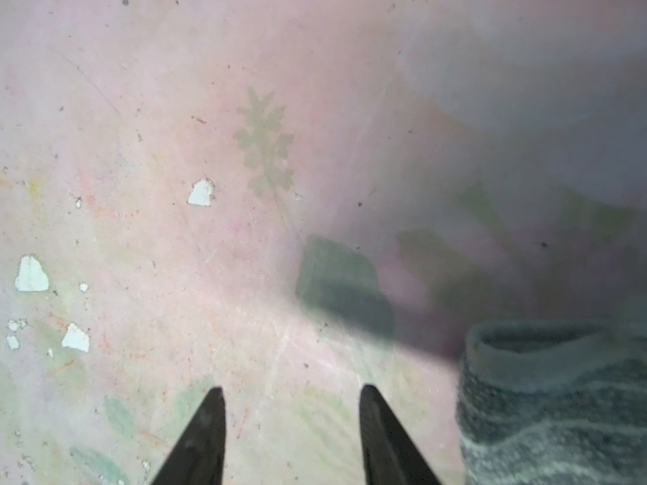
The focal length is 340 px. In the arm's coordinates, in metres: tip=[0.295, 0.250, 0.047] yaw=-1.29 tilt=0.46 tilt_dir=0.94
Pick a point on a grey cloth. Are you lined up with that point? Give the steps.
Grey cloth: at (624, 408)
Where the gripper would land: (318, 337)
Error right in the image ~ 0.086 m
Error up in the image ~ -0.003 m
Image right, in the arm's axes = (cos(yaw), sin(yaw)) = (cos(-1.29), sin(-1.29)) = (0.277, -0.961)
Image up, in the arm's axes = (-sin(yaw), cos(yaw)) = (0.961, 0.277)
Move = error right * image right + error up * image up = 0.086 * (0.277, -0.961) + (-0.003) * (0.961, 0.277) = (0.021, -0.083) m
Goal = tip + move = (0.295, 0.250) + (0.021, -0.083) = (0.316, 0.167) m
Distance to move = sqrt(0.021**2 + (-0.083)**2) = 0.086 m
Lined up (within 0.02 m)? 0.086 >= 0.02, so no
